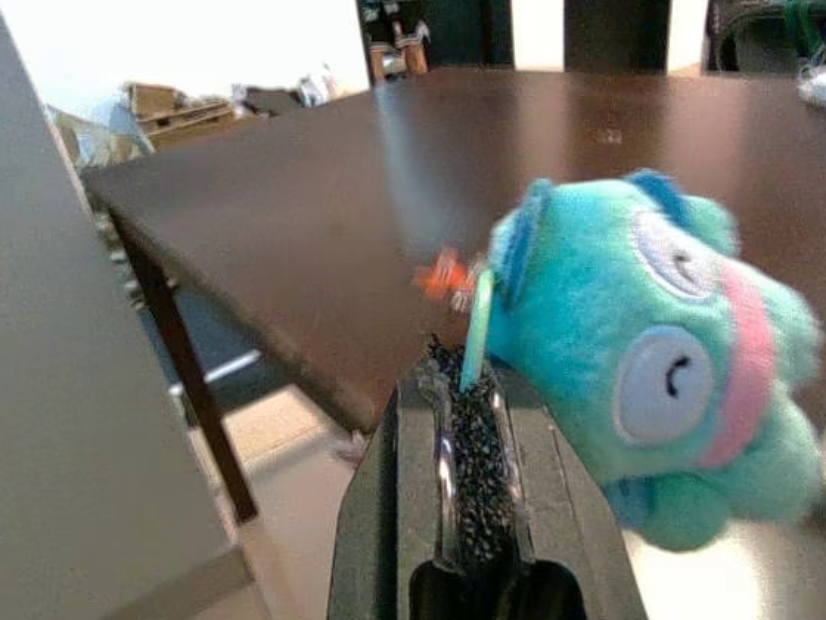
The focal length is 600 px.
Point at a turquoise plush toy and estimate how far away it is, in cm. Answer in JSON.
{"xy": [661, 353], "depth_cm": 10.5}
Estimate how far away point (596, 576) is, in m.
0.065
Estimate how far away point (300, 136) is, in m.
0.799
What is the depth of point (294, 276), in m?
0.407
